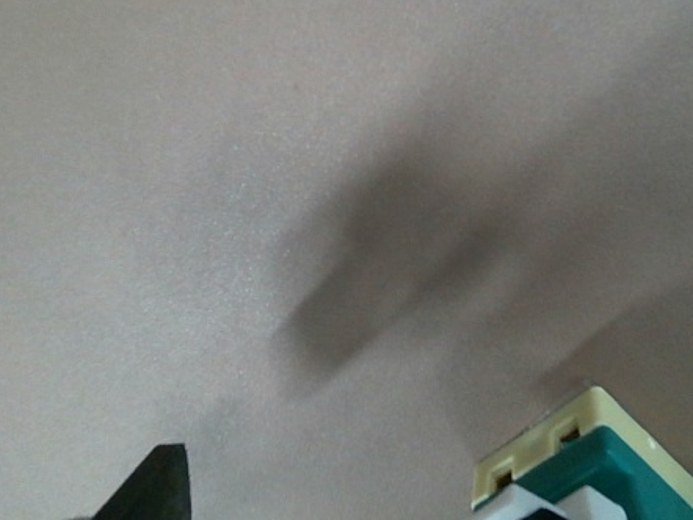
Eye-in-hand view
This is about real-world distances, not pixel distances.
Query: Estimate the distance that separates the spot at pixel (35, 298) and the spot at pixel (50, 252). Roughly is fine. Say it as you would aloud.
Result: two centimetres
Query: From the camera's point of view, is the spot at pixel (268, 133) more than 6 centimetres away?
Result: yes
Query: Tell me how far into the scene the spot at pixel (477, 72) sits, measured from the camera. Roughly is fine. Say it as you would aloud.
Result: thirteen centimetres
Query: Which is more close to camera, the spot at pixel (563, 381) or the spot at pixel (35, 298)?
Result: the spot at pixel (563, 381)
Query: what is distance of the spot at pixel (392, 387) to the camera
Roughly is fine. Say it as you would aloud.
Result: seventeen centimetres
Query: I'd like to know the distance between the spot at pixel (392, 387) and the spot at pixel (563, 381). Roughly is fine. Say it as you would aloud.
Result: five centimetres
